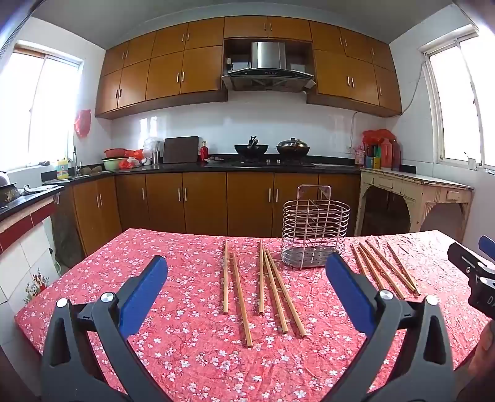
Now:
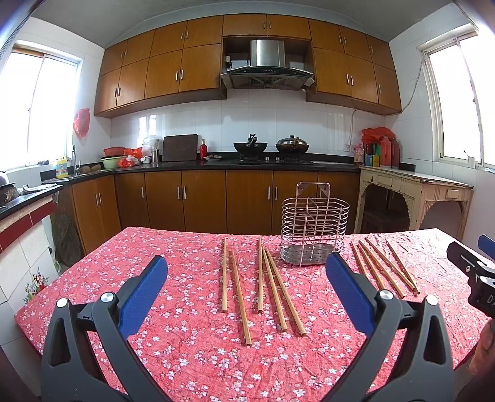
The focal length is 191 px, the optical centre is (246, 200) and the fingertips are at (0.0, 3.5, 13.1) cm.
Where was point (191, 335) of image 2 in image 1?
[192, 337]
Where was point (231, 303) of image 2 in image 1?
[232, 305]
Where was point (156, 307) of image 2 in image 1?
[157, 309]
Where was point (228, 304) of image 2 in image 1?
[229, 306]
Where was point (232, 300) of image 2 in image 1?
[233, 302]
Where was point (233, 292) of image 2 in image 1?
[234, 294]
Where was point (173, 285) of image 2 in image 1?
[174, 287]
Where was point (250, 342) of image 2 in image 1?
[251, 344]
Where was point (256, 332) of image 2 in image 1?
[258, 334]
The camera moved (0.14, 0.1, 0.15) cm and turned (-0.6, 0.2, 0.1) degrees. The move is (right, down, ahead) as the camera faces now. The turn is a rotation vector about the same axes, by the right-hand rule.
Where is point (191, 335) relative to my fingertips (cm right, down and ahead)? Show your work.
Same point in image 1: (192, 337)
Lens distortion: too large to triangulate
Depth ≈ 20.5 cm
Right of the camera ≈ -7.6 cm
Down from the camera ≈ 18.4 cm
From the fingertips = (right, down, depth) − fingertips = (-7.6, 18.4, 20.5) − (0.0, 3.5, 13.1) = (-7.6, 14.9, 7.4) cm
Between the fingers? no
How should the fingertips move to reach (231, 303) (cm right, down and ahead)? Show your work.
Same point in image 1: (232, 305)
Lens distortion: too large to triangulate
Depth ≈ 27.8 cm
Right of the camera ≈ -2.5 cm
Down from the camera ≈ 16.7 cm
From the fingertips = (right, down, depth) − fingertips = (-2.5, 16.7, 27.8) − (0.0, 3.5, 13.1) = (-2.5, 13.2, 14.7) cm
Between the fingers? no
